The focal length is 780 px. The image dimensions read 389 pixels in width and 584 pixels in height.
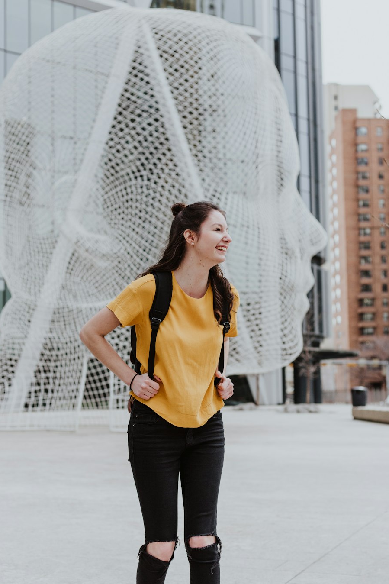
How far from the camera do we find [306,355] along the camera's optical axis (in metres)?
37.7

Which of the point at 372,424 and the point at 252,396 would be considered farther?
the point at 252,396

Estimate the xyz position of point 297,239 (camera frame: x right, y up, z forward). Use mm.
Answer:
(2147, 1095, 16412)

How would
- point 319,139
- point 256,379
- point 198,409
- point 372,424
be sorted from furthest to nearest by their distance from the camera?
point 319,139 → point 256,379 → point 372,424 → point 198,409

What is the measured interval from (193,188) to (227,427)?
235 inches

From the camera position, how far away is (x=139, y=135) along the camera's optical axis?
19513mm

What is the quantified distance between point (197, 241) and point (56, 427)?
1487cm

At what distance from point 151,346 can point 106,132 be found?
14.9 meters

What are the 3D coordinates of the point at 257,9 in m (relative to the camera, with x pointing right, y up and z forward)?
(3.05, 13.60, 37.97)

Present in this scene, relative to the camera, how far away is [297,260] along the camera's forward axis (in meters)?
16.2

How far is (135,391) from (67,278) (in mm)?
13986

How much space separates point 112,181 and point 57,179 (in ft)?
3.81

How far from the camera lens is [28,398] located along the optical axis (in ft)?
69.1

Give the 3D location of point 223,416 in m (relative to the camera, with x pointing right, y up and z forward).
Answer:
(0.98, -4.12, 25.89)

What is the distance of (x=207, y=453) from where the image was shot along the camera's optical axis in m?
2.71

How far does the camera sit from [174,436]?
2684 millimetres

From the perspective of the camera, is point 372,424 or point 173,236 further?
point 372,424

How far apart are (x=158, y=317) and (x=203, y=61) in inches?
547

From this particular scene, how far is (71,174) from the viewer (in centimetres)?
1699

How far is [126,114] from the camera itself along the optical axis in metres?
17.0

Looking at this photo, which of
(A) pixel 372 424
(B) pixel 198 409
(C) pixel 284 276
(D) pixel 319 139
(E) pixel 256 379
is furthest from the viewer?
(D) pixel 319 139

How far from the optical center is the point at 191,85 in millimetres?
17039

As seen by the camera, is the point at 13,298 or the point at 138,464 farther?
the point at 13,298
